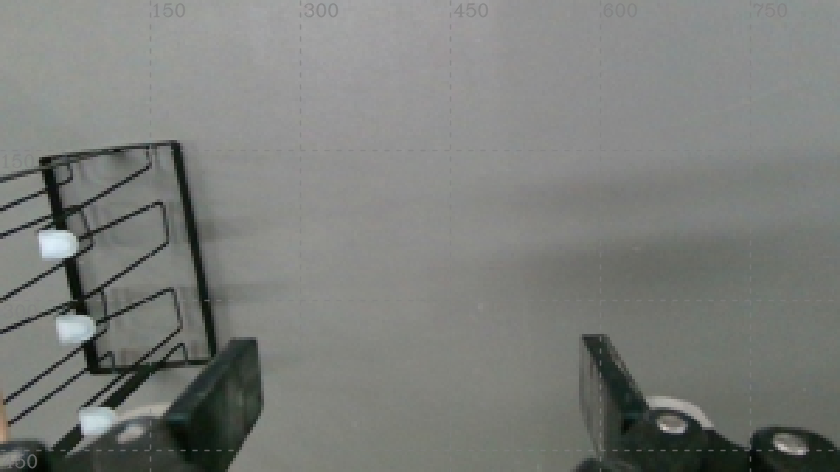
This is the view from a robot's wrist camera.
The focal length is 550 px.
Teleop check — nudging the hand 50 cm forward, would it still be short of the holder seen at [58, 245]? No.
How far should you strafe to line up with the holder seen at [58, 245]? The lateral shift required before the jaws line up with the holder seen at [58, 245] is 26.7 cm left.
